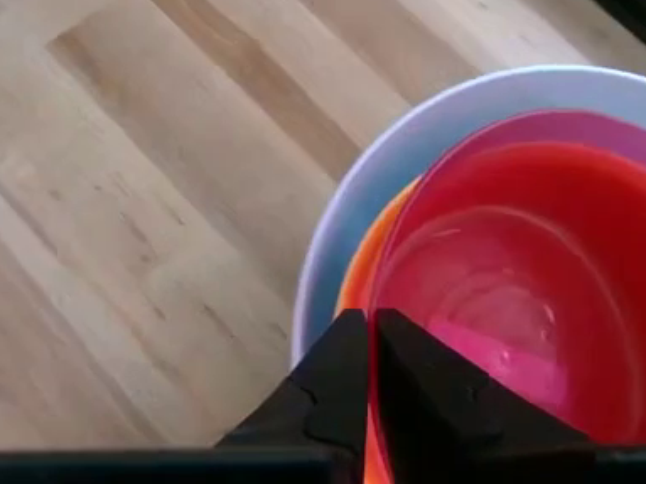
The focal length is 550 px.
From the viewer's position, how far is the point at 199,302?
19.6cm

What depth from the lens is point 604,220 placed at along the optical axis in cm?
14.7

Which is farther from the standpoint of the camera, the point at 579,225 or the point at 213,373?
the point at 213,373

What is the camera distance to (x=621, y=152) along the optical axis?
14.0 cm

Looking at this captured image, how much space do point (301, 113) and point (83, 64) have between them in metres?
0.087

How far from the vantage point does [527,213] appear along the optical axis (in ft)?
0.480

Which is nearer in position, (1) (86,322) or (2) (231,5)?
(1) (86,322)

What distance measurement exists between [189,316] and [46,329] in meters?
0.049

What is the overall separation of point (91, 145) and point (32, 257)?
0.046 m

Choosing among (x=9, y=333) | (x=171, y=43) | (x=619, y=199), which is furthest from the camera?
(x=171, y=43)

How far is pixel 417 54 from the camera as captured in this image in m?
0.231

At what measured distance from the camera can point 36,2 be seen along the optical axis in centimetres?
21.9

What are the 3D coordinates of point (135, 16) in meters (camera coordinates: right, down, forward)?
(-0.076, -0.092, 0.222)

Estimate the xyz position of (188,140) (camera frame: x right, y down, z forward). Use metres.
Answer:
(-0.052, -0.039, 0.211)

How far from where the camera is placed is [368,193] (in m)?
0.146

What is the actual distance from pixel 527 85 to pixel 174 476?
0.159 meters

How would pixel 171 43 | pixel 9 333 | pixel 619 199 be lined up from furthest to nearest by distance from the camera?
1. pixel 171 43
2. pixel 9 333
3. pixel 619 199

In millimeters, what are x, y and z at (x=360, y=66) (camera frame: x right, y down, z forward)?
(15, -72, 227)

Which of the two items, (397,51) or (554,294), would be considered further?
(397,51)

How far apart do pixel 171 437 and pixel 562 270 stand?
134mm

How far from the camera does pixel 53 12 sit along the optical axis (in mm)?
219

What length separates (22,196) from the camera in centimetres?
19.9

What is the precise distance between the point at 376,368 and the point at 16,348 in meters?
0.147
